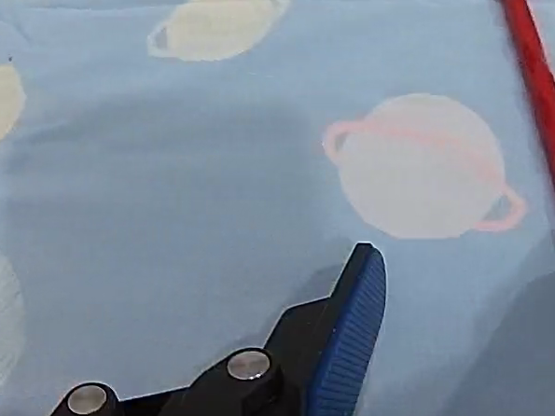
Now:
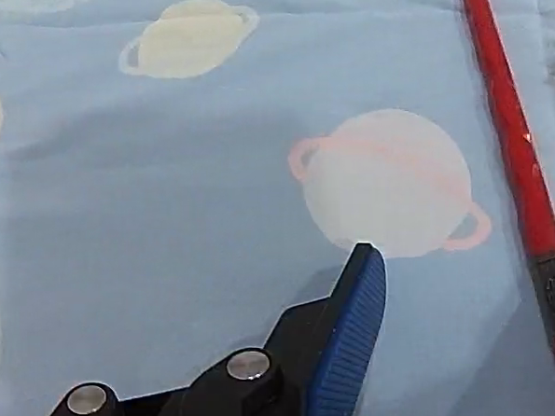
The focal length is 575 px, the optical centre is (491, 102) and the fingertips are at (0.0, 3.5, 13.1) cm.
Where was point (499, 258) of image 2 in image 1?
[531, 242]
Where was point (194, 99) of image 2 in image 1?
[222, 83]
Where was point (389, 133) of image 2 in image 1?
[423, 118]
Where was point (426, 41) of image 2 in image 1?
[458, 28]
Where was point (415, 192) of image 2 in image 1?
[449, 175]
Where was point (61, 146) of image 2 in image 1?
[83, 130]
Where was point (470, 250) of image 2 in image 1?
[504, 232]
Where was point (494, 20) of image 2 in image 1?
[528, 7]
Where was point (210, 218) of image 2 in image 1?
[240, 202]
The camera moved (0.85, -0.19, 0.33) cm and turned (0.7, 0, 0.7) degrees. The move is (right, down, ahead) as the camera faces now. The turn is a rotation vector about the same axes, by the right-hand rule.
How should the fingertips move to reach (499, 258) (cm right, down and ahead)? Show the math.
Same point in image 1: (531, 242)
Lens distortion: small
Corrected for the turn = (531, 242) rotated by (-0.7, 0, -0.7) degrees = (533, 249)
Parallax in x = 533 - 499 = 34 px
Pixels from centre = 533 - 491 = 42 px
Depth = (focal length × move right - pixels from centre × move ahead) / parallax = (575 × 0.85 - 42 × 0.33) / 34 = (488.75 - 13.86) / 34 = 474.89 / 34 = 14.0 cm
Right of the camera = (x - centre x) × depth / focal length = (499 - 491) × 14.0 / 575 = 0.2 cm
Down from the camera = (y - centre y) × depth / focal length = (258 - 102) × 14.0 / 575 = 3.8 cm
Offset = (right, down, depth) - fingertips = (0.2, 3.8, 14.0) - (0.0, 3.5, 13.1) = (0.2, 0.3, 0.9) cm
Is that point where the fingertips would close? maybe
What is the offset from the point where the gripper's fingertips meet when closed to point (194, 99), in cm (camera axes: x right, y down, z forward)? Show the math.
Same point in image 1: (222, 83)
Lens distortion: too large to triangulate
Depth ≈ 14.7 cm
Right of the camera ≈ -8.4 cm
Down from the camera ≈ -0.1 cm
Offset = (right, down, depth) - fingertips = (-8.4, -0.1, 14.7) - (0.0, 3.5, 13.1) = (-8.4, -3.6, 1.6) cm
Is that point where the fingertips would close? no
